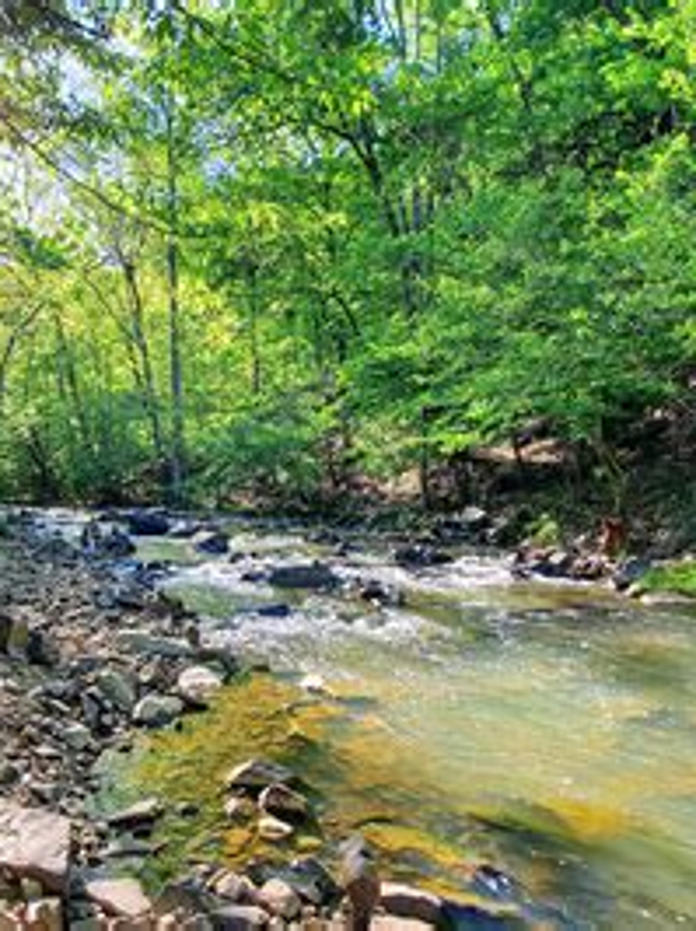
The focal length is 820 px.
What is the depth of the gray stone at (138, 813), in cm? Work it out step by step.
Edge pixels: (105, 822), (164, 807)
Physical span ≈ 29.6 cm
Apparent span = √((164 - 105)² + (822 - 807)²) = 61 px
Depth = focal length · physical span / apparent span = 820 · 29.6 / 61 = 397.9 cm
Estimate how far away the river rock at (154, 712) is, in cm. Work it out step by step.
Edge pixels: (131, 711), (183, 711)
Physical span ≈ 35.4 cm
Apparent span = 183 - 131 = 52 px
Depth = focal length · physical span / apparent span = 820 · 35.4 / 52 = 558.2 cm
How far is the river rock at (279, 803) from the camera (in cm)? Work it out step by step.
Edge pixels: (258, 792), (309, 814)
Physical span ≈ 27.6 cm
Apparent span = √((309 - 258)² + (814 - 792)²) = 56 px
Depth = focal length · physical span / apparent span = 820 · 27.6 / 56 = 404.1 cm
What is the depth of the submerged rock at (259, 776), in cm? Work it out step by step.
Edge pixels: (225, 775), (294, 775)
Physical span ≈ 37.5 cm
Apparent span = 294 - 225 = 69 px
Depth = focal length · physical span / apparent span = 820 · 37.5 / 69 = 445.7 cm
